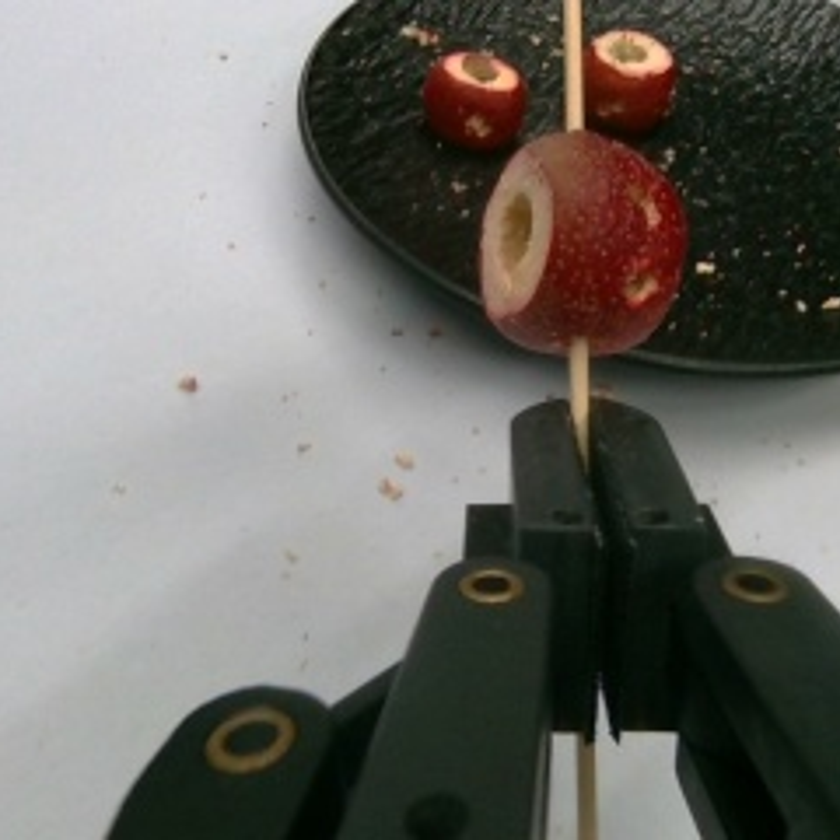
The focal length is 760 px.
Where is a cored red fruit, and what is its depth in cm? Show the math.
Pixel: (586, 218)
Endpoints: (577, 336), (590, 133)
Span in the image = √((590 - 577)² + (336 - 133)²) = 203 px
True span ≈ 2.2 cm
Distance from the camera = focal length · true span / span in the image = 760 · 2.2 / 203 = 8.2 cm
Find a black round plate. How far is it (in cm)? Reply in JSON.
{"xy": [831, 159], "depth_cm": 23.7}
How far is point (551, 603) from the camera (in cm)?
6.7
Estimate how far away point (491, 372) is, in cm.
18.5
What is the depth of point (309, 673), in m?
0.14
